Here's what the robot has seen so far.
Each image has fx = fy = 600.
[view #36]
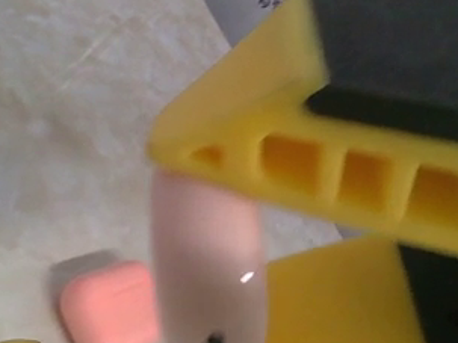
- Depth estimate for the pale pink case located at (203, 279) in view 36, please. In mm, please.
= 99
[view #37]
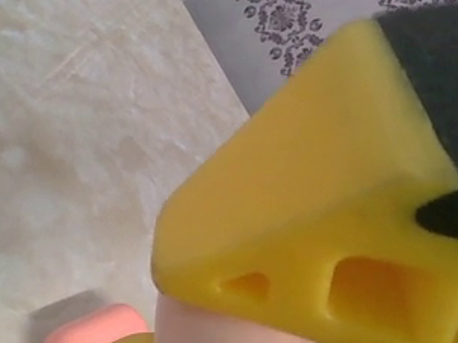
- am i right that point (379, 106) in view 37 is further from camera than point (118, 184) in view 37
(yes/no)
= no
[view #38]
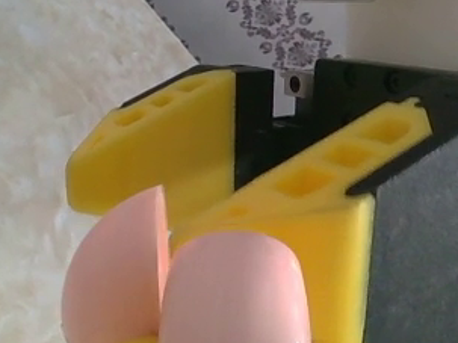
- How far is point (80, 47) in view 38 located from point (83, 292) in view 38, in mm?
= 402
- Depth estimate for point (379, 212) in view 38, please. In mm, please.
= 106
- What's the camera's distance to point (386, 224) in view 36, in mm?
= 92
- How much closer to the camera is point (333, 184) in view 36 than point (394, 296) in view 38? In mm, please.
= 21
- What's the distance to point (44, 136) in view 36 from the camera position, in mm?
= 329
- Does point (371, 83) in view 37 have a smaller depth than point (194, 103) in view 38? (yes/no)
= yes
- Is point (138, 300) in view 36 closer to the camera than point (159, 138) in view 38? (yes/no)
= no
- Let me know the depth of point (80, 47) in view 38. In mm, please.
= 473
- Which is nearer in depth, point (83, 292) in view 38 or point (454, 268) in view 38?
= point (83, 292) in view 38
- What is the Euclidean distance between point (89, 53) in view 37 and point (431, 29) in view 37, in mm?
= 376
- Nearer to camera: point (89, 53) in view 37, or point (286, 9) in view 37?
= point (89, 53) in view 37
